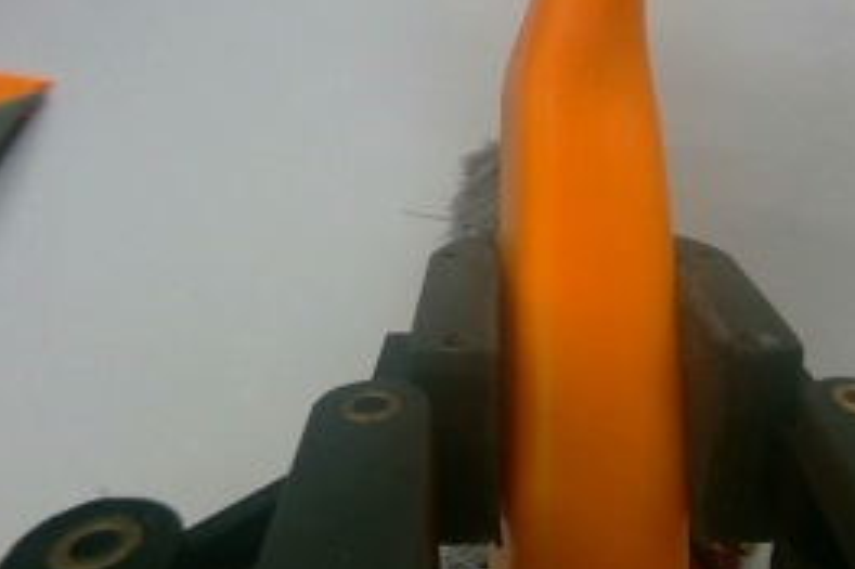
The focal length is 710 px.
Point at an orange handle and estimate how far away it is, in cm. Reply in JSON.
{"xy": [586, 567], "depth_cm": 8.0}
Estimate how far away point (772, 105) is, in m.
0.165
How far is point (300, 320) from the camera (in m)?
0.177
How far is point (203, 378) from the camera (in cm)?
17.8
